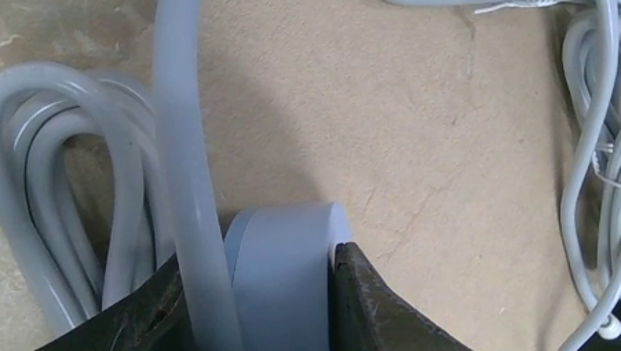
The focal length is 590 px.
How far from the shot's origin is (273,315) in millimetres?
121

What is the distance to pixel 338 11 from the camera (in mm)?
201

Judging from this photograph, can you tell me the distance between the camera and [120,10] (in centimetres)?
16.5

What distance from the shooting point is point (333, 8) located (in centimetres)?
20.0

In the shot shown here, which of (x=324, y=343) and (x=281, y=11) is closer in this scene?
(x=324, y=343)

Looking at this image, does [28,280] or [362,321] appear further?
[28,280]

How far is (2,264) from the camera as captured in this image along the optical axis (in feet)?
0.555

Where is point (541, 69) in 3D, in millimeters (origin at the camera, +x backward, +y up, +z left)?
(-264, 48, -104)

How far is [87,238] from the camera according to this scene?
17.1 centimetres

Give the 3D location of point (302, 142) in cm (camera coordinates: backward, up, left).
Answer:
(-21.0, 1.2, 0.3)

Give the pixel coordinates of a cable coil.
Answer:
[59, 178]

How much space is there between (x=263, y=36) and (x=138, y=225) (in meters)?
0.074

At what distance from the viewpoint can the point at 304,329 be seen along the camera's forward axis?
4.71 inches

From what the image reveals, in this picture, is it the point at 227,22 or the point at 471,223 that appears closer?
the point at 227,22

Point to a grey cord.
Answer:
[189,95]

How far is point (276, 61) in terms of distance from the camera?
0.195m

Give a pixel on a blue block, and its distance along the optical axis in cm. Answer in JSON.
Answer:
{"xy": [287, 289], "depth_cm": 12.3}

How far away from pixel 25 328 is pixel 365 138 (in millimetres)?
131

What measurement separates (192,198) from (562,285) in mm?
286

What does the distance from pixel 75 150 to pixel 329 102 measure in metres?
0.087
